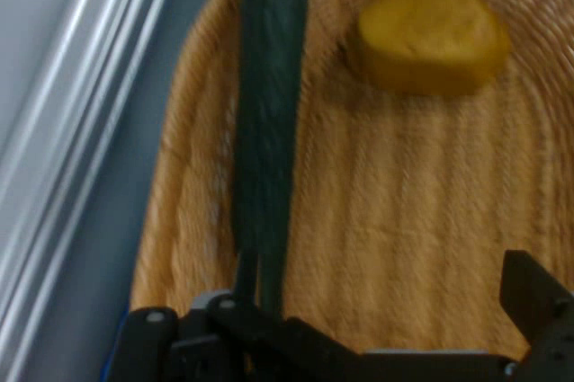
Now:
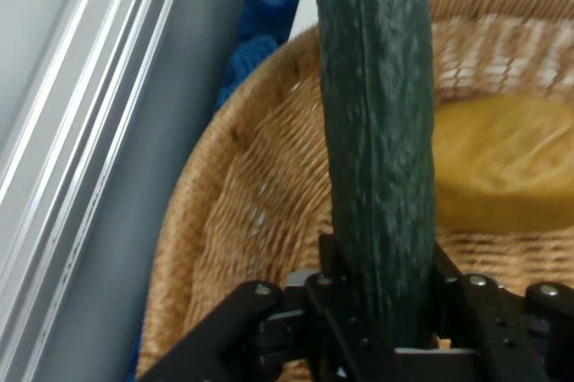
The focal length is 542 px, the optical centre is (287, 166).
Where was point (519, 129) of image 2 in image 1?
[436, 10]
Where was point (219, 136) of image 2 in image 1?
[214, 7]
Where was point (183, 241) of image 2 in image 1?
[185, 82]
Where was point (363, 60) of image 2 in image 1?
out of view
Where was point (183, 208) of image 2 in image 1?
[186, 58]
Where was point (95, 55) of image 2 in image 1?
out of view
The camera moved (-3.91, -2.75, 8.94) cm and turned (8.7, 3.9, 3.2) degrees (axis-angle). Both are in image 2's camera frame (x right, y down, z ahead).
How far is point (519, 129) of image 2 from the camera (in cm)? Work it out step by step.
In image 1: (436, 10)
Lens distortion: small
Corrected for the turn = (436, 10) rotated by (-8.7, -3.9, -3.2) degrees = (387, 91)
Shift in x = 387 - 519 = -132 px
Pixels from centre = 387 - 287 = 100 px
Depth = (focal length * move right - pixels from centre * move ahead) / shift = (542 * (-3.91) - 100 * 8.94) / (-132) = (-2119.22 - 894) / (-132) = -3013.22 / (-132) = 22.8 cm
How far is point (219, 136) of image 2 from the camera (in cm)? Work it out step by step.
In image 1: (214, 7)
Lens distortion: small
Corrected for the turn = (214, 7) rotated by (-8.7, -3.9, -3.2) degrees = (173, 97)
Shift in x = 173 - 219 = -46 px
Pixels from centre = 173 - 287 = -114 px
Depth = (focal length * move right - pixels from centre * move ahead) / shift = (542 * (-3.91) - (-114) * 8.94) / (-46) = (-2119.22 - (-1019.16)) / (-46) = -1100.06 / (-46) = 23.9 cm
